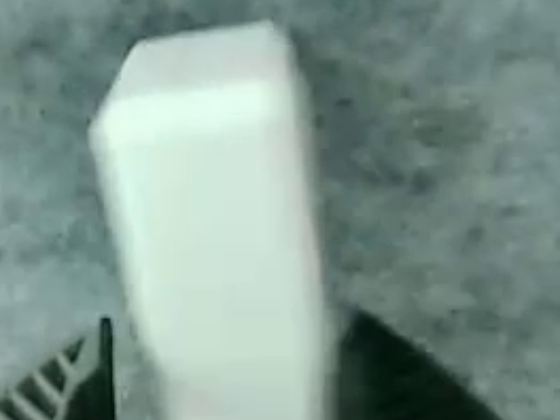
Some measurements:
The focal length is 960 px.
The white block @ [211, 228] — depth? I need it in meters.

0.105m

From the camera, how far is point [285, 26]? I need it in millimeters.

126mm

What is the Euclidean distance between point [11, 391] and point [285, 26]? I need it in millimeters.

57mm

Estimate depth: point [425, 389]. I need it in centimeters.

11.0cm

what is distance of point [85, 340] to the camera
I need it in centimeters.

11.5cm

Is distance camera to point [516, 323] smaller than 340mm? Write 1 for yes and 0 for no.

1

